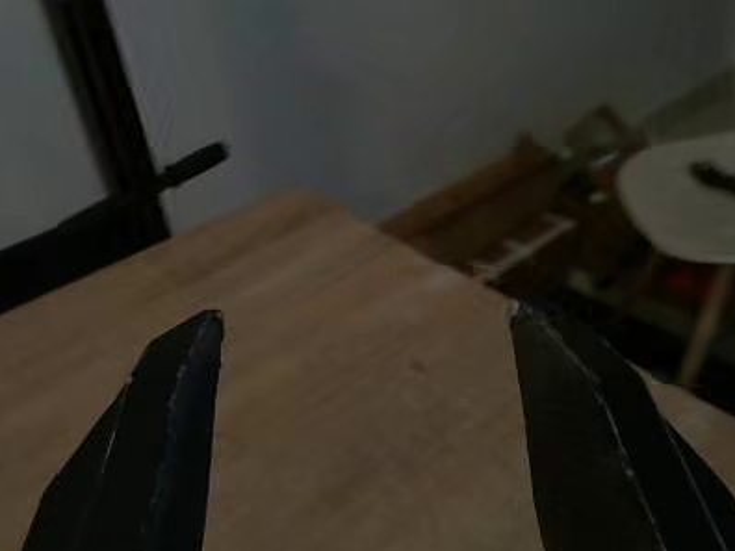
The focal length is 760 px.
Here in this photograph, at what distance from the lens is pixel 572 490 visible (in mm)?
88

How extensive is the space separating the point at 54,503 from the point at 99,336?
0.44m

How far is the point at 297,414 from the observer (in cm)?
42.3

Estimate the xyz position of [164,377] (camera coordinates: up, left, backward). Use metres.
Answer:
(-0.012, 0.023, -0.086)

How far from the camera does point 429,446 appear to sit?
40.0 cm

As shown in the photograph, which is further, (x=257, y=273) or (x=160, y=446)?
(x=257, y=273)

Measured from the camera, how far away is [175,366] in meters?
0.09

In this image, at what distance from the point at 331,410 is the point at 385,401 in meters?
0.03

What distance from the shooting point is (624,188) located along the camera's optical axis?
108.1 cm

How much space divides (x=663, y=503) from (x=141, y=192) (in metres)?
0.87

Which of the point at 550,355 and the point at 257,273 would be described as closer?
the point at 550,355

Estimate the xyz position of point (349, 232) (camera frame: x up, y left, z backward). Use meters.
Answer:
(0.032, 0.014, -0.569)

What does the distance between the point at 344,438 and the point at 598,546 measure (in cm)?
33.4

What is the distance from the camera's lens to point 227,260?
0.55 metres

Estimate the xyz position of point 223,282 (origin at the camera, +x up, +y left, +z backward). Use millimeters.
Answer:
(-5, 102, -530)

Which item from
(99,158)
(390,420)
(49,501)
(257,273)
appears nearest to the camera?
(49,501)

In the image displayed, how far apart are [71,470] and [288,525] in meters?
0.30

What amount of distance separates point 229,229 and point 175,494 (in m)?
0.52

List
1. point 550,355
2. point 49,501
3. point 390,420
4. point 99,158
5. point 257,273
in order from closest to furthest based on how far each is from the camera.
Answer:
point 49,501, point 550,355, point 390,420, point 257,273, point 99,158

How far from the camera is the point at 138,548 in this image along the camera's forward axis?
0.07 metres

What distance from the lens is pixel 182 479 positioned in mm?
80

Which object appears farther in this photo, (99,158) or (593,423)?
(99,158)

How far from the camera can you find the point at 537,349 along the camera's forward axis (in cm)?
10.1
